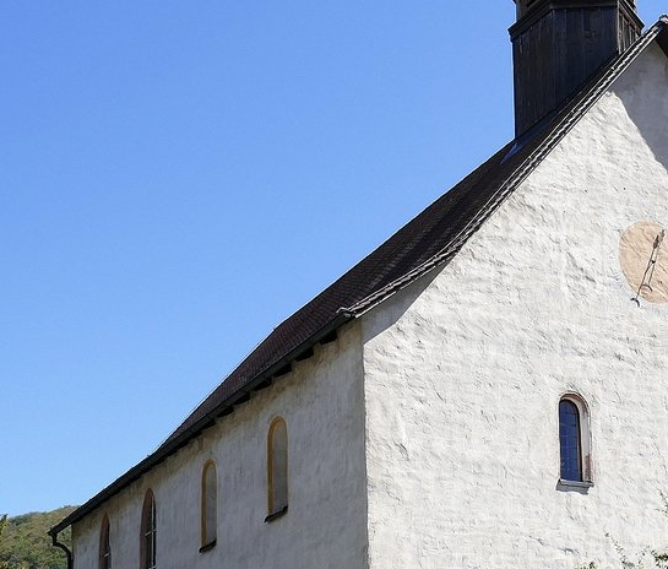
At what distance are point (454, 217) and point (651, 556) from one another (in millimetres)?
5879

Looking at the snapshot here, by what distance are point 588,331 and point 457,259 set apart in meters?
2.30

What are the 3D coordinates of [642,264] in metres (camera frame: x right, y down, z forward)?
(4.45, -0.29, 20.86)

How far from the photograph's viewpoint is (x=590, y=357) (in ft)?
65.7

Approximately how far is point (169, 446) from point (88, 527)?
746 centimetres

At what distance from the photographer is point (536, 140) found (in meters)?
22.2

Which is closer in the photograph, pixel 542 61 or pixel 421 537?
pixel 421 537

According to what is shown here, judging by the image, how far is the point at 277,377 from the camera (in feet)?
69.6

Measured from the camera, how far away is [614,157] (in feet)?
69.0

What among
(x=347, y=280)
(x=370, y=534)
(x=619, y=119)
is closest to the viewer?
(x=370, y=534)

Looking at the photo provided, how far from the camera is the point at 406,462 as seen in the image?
18226 millimetres

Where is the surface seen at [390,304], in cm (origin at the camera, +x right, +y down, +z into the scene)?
(72, 26, 1864)

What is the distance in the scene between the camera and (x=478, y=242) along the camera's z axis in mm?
19531

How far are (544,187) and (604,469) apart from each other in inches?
157

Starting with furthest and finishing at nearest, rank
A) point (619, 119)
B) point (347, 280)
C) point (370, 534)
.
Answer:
point (347, 280) > point (619, 119) > point (370, 534)

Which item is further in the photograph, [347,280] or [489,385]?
[347,280]

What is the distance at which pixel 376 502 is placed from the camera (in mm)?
17912

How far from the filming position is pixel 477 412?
62.1ft

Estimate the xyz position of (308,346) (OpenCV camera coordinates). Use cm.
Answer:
(-33, 82, 1958)

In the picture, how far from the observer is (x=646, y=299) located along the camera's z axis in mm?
20769

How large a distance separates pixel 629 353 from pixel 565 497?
2.44 meters

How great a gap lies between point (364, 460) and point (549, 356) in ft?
10.6
